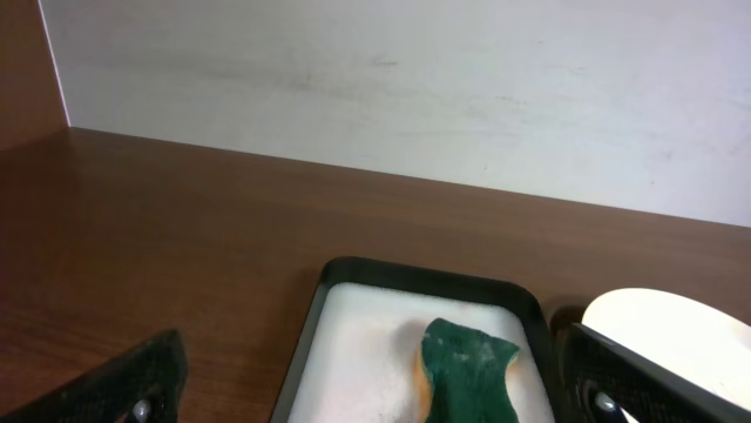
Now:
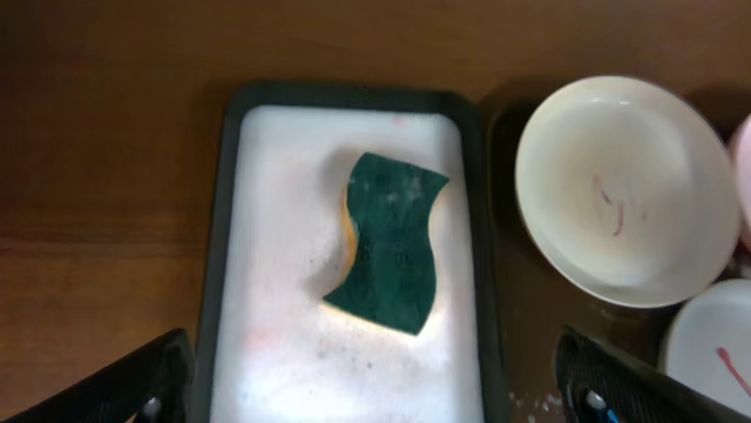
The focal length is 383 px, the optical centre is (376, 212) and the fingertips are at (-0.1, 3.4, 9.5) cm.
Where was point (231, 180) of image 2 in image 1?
[314, 330]
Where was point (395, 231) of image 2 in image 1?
[471, 388]
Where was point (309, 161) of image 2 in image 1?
[383, 328]
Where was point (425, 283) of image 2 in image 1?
out of view
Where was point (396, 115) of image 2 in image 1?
[460, 303]
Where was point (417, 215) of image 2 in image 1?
[492, 375]
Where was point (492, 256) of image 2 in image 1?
out of view
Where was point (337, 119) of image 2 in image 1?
[409, 300]
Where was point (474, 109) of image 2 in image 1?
[531, 295]
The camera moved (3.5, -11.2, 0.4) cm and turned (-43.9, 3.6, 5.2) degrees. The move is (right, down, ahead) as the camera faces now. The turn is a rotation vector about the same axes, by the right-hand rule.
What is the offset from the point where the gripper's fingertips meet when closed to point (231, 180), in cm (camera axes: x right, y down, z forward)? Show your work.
In image 1: (314, 330)
Lens distortion: small
With the camera's turn undone = (314, 330) rotated by (43.9, -3.6, -5.2) degrees = (280, 26)
Disparity in y = 26 - 180 = -154 px
Pixels from centre = 26 - 212 = -186 px
Depth = (focal length * move down - pixels from centre * move ahead) / disparity = (383 * (-11.2) - (-186) * 0.4) / (-154) = (-4289.6 - (-74.4)) / (-154) = -4215.2 / (-154) = 27.4 cm
Right of the camera = (x - centre x) * depth / focal length = (231 - 376) * 27.4 / 383 = -10.4 cm
Down from the camera = (y - centre y) * depth / focal length = (180 - 212) * 27.4 / 383 = -2.3 cm
Offset = (right, down, depth) - fingertips = (-10.4, -2.3, 27.4) - (-0.1, 3.4, 9.5) = (-10.3, -5.7, 17.9) cm
Between the fingers? no
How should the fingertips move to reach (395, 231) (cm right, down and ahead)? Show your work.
In image 1: (471, 388)
Lens distortion: small
With the camera's turn undone = (471, 388) rotated by (43.9, -3.6, -5.2) degrees = (443, 70)
Disparity in y = 70 - 231 = -161 px
Pixels from centre = 70 - 212 = -142 px
Depth = (focal length * move down - pixels from centre * move ahead) / disparity = (383 * (-11.2) - (-142) * 0.4) / (-161) = (-4289.6 - (-56.8)) / (-161) = -4232.8 / (-161) = 26.3 cm
Right of the camera = (x - centre x) * depth / focal length = (395 - 376) * 26.3 / 383 = 1.3 cm
Down from the camera = (y - centre y) * depth / focal length = (231 - 212) * 26.3 / 383 = 1.3 cm
Offset = (right, down, depth) - fingertips = (1.3, 1.3, 26.3) - (-0.1, 3.4, 9.5) = (1.4, -2.1, 16.8) cm
Between the fingers? no
